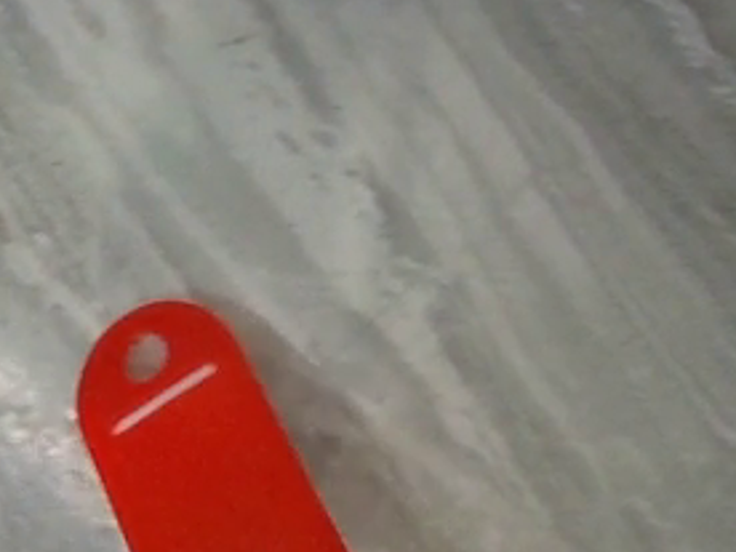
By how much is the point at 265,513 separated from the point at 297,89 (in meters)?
0.048

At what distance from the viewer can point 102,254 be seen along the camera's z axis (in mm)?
125

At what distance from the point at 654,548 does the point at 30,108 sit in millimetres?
89

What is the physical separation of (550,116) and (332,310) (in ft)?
0.107

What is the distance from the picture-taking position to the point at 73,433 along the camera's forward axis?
12.7cm

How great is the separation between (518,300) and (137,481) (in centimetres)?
4.7

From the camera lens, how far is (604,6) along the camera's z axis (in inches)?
4.51

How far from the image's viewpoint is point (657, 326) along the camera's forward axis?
0.115 metres

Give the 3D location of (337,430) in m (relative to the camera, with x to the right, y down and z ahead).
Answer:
(-0.004, 0.018, 0.121)

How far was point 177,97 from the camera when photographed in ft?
0.403

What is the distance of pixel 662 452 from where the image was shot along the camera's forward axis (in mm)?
116

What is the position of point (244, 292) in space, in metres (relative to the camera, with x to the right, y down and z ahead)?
(-0.015, 0.002, 0.122)

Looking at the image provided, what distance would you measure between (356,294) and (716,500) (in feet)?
0.149

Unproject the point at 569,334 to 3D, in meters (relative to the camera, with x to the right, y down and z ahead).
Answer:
(0.022, 0.007, 0.117)

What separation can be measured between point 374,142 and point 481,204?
0.55 inches

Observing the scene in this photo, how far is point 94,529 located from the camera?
0.416 ft

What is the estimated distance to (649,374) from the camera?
115 mm

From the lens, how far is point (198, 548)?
0.110 metres
